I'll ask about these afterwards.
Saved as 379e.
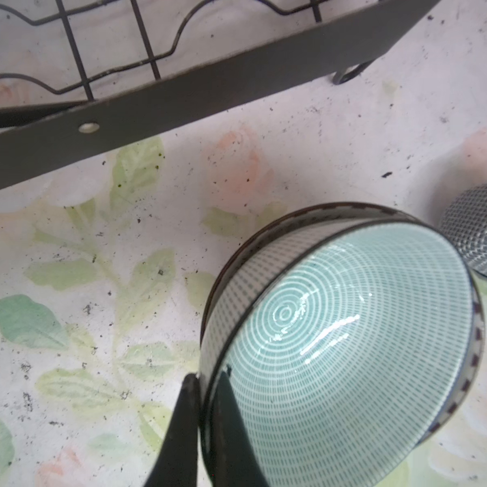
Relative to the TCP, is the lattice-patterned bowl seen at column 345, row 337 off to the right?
Yes
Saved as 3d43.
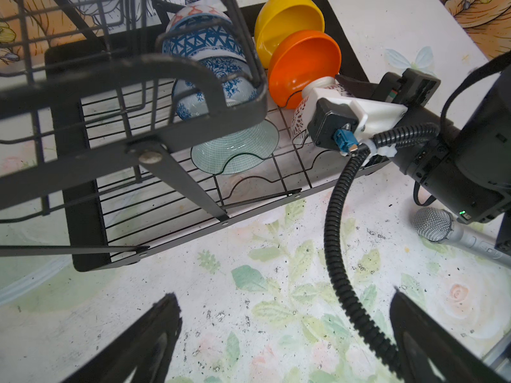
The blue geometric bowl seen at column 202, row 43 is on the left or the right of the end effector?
I'm going with left.
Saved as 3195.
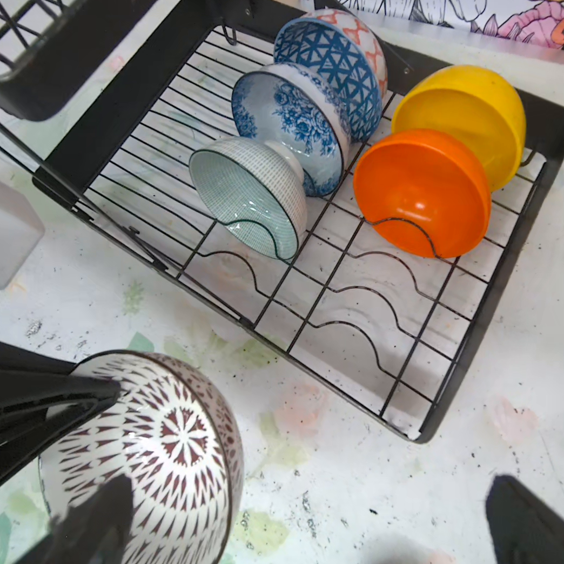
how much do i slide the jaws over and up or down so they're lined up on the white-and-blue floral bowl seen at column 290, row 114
15 mm to the left and 71 mm up, roughly.
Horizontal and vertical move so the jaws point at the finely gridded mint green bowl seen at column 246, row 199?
About 58 mm to the left and 3 mm up.
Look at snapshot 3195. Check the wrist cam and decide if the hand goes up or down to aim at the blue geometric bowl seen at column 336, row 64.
Should be up.
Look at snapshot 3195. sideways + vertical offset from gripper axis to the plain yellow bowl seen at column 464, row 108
The move is 128 mm to the right and 78 mm up.
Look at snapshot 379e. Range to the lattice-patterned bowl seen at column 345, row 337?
Roughly 131 mm from the viewpoint.
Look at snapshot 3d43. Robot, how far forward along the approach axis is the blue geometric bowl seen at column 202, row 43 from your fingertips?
Approximately 230 mm.
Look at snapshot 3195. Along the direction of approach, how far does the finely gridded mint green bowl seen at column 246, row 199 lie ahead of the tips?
286 mm.
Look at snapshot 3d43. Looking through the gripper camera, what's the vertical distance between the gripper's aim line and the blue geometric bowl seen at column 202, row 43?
I'd say 112 mm up.
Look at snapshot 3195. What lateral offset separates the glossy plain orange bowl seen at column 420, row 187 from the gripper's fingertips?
98 mm to the right, roughly.
